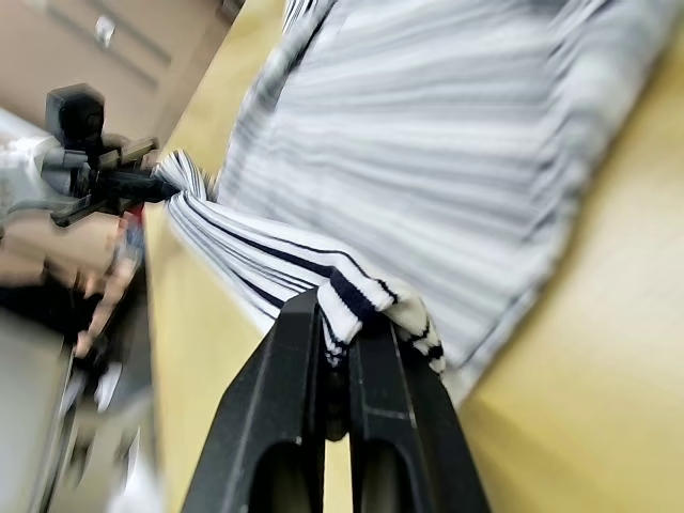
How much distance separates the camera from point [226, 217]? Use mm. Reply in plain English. From where the picture was taken, point [226, 217] is about 239 millimetres away.
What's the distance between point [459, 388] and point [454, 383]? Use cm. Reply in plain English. Measured in 3D, the distance from point [459, 388] to point [454, 383] is 0.2 centimetres.
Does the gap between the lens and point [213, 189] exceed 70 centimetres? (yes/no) no
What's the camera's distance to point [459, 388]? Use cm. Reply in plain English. Relative to the camera, point [459, 388] sits at a depth of 9.6 centimetres.
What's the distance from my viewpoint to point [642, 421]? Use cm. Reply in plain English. From the viewpoint of this photo, point [642, 421] is 7.0 centimetres away.
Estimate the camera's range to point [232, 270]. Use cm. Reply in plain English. The depth of point [232, 270] is 21.1 centimetres.
